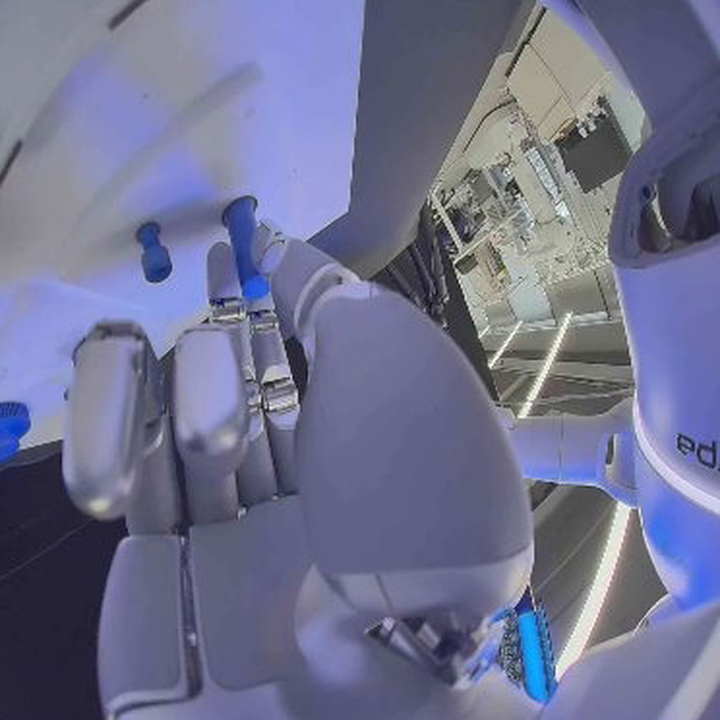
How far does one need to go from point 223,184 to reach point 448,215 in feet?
10.502

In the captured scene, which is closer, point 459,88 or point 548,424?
point 459,88

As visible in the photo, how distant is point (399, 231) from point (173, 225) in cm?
40.7

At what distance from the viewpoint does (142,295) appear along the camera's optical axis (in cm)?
11.7

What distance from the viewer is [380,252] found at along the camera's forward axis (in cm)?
47.6

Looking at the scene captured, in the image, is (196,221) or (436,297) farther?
(436,297)

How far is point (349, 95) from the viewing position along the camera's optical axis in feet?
0.354

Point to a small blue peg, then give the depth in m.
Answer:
[240, 244], 0.116 m

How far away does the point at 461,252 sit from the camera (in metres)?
2.803

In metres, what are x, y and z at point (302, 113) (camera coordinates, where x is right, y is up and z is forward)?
(-0.024, 0.094, 0.100)

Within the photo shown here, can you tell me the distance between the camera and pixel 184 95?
2.17 inches

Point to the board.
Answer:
[60,128]

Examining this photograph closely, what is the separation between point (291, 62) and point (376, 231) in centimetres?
28.7

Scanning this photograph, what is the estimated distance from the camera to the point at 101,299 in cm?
9.2

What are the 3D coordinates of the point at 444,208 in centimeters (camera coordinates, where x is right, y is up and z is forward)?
(102.0, 139.8, 279.6)

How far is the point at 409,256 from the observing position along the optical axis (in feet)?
2.332

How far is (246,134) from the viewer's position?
0.089 m

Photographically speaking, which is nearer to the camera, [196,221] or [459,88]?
[196,221]

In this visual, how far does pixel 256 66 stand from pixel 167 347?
0.210 m
